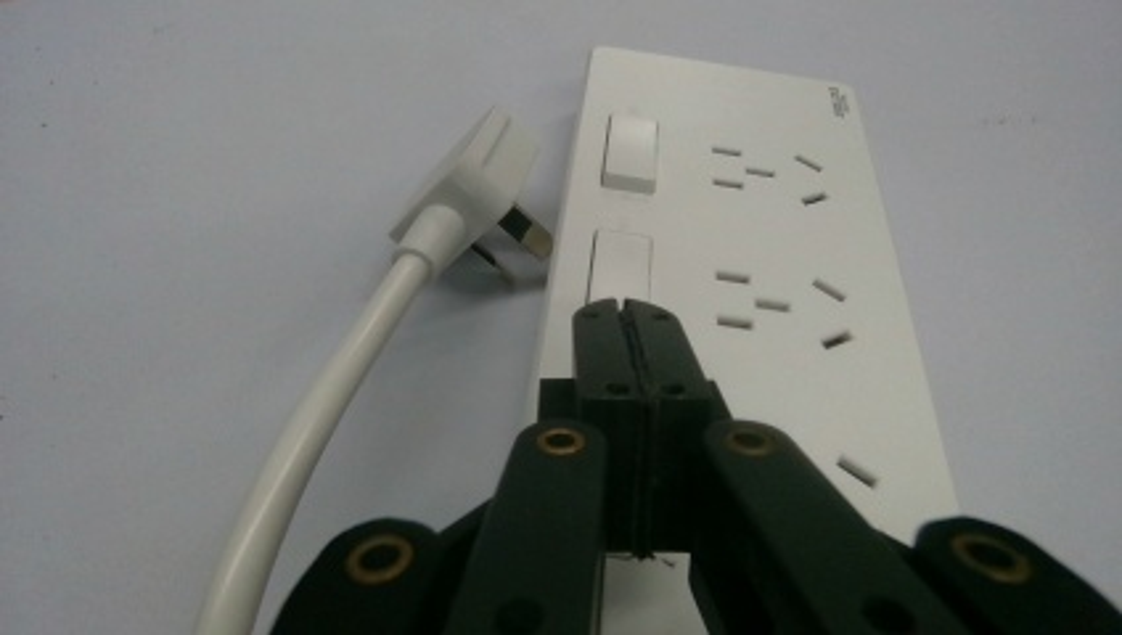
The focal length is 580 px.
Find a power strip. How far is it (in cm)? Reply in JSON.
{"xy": [726, 226], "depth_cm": 14.4}
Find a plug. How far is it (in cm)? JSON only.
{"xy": [464, 202], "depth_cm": 13.0}
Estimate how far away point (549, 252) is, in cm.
14.9
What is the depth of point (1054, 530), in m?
0.135
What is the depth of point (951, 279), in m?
0.175
